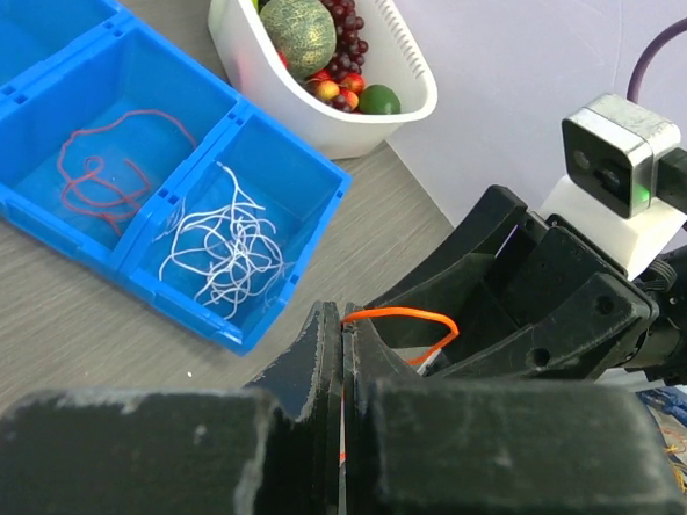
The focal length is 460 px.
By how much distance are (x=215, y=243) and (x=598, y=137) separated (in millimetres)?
452

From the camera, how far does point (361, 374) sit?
0.085m

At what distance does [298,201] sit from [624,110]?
1.511ft

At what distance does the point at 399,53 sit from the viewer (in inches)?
28.47

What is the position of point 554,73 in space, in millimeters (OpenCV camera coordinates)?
(304, -265, 646)

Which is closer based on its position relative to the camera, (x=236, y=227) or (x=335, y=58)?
(x=236, y=227)

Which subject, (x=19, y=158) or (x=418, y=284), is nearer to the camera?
(x=418, y=284)

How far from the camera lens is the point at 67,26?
52.3cm

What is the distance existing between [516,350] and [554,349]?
15mm

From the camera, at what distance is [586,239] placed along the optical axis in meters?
0.213

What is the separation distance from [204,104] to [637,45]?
1.808 feet

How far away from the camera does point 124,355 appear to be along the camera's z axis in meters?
0.458

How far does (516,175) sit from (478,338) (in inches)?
22.83

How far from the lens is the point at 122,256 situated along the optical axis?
0.428 metres

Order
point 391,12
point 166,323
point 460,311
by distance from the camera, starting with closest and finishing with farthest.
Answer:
point 460,311, point 166,323, point 391,12

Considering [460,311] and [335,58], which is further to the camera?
[335,58]

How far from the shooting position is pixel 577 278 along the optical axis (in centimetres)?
20.2

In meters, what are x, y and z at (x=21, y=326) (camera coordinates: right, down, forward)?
(-0.299, 0.064, 0.424)

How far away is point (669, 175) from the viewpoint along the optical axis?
0.177m

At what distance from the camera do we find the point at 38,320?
1.418 ft

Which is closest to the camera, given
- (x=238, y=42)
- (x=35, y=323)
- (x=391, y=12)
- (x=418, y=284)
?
(x=418, y=284)

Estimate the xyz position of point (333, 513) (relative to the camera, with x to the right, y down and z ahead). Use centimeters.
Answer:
(-0.2, 4.7, 8.3)

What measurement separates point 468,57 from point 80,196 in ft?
1.910
